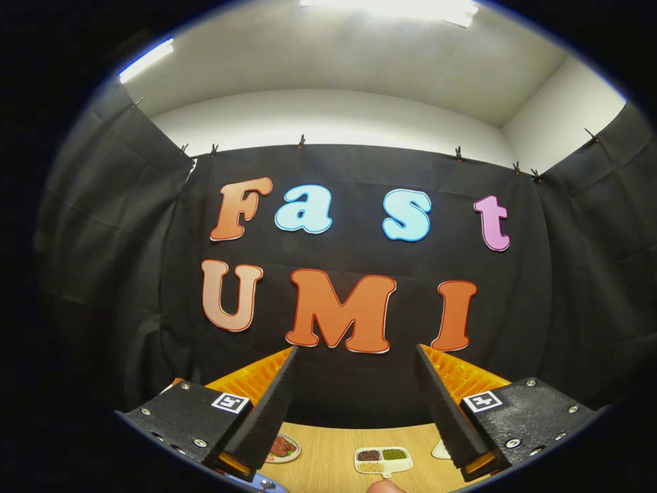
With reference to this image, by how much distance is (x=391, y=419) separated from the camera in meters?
0.550

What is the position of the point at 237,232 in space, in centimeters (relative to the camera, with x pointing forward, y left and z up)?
(81.8, 35.5, 6.4)

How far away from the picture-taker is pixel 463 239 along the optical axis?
2.226 ft

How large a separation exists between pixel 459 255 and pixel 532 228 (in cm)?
37.7

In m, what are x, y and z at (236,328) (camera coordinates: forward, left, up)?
(0.740, 0.355, -0.341)

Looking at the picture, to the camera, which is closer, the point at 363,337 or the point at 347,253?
the point at 363,337

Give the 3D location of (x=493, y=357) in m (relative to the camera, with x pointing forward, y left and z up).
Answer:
(0.544, -0.577, -0.461)

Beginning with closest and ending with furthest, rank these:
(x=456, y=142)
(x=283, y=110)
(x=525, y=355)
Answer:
(x=525, y=355) → (x=456, y=142) → (x=283, y=110)

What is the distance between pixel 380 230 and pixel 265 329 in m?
0.564

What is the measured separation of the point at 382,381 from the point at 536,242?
0.835 meters

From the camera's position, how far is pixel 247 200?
2.771 feet

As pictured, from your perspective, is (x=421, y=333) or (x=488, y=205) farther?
(x=488, y=205)

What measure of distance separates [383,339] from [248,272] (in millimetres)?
533

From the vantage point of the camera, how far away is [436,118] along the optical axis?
116.1 cm

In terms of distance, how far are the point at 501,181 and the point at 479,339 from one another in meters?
0.747

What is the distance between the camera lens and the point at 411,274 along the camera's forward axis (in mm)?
680

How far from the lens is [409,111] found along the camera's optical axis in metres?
1.179

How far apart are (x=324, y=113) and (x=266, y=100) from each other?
509 millimetres

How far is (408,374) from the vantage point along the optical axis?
0.596 metres

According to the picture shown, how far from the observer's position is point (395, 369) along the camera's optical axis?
609 mm

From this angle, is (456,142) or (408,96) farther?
(408,96)

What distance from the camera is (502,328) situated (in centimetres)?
56.9

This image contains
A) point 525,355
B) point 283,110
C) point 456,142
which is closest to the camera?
point 525,355
